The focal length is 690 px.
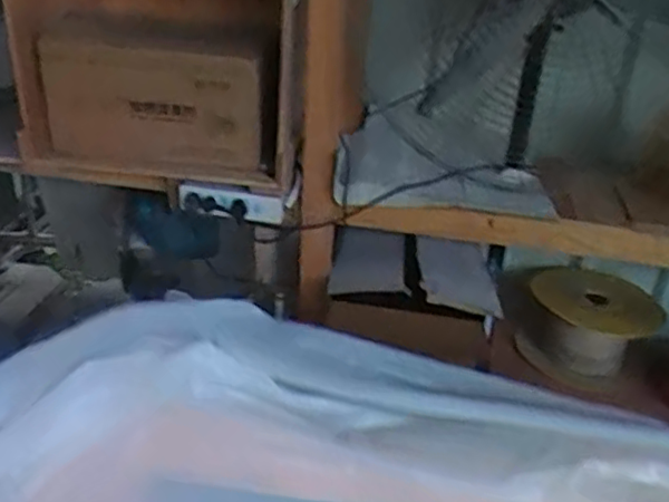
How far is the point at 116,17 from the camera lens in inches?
64.33

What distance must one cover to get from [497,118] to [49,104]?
35.08 inches

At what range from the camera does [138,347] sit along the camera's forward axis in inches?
22.88

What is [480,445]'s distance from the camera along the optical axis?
0.623 m

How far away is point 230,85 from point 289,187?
228 millimetres

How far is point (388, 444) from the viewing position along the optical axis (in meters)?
0.618

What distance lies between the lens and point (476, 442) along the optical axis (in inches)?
24.59

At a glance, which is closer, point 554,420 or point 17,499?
point 17,499

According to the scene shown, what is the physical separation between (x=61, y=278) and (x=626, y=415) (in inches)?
75.70

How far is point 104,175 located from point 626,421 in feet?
3.698

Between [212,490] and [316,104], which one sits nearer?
[212,490]

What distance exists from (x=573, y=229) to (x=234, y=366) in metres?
0.834

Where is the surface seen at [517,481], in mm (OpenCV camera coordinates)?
(158, 198, 597)

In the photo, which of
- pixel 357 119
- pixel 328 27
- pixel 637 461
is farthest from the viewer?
pixel 357 119

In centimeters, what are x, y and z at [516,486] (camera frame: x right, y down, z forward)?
(15.6, 20.2, 59.4)

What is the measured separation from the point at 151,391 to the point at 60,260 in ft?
5.820

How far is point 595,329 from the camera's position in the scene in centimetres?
160.8

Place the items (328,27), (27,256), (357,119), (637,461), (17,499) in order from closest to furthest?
1. (17,499)
2. (637,461)
3. (328,27)
4. (357,119)
5. (27,256)

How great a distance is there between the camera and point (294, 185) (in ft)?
4.495

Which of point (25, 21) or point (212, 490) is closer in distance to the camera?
point (212, 490)

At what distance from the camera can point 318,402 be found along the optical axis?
646mm

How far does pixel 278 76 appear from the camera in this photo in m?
1.313

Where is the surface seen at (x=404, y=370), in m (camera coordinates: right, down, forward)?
(0.068, 0.116, 0.673)
